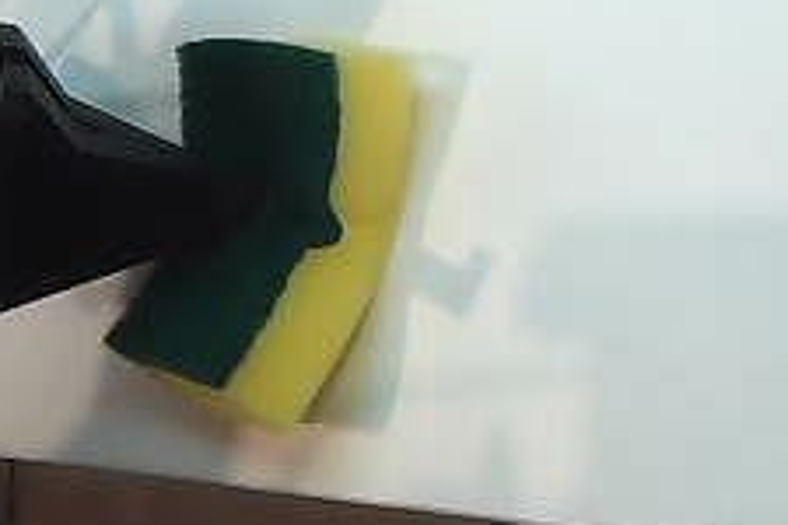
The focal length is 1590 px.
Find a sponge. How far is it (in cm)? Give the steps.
Location: (250, 316)
Edges: (222, 404), (311, 51)
Size in the image = sqrt((311 - 222)^2 + (404 - 51)^2) = 364 px
Real size: about 9.7 cm
Distance = focal length * real size / size in the image = 1590 * 9.7 / 364 = 42.4 cm
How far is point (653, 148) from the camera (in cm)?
37.3
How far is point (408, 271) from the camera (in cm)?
41.2
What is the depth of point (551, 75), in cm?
39.4
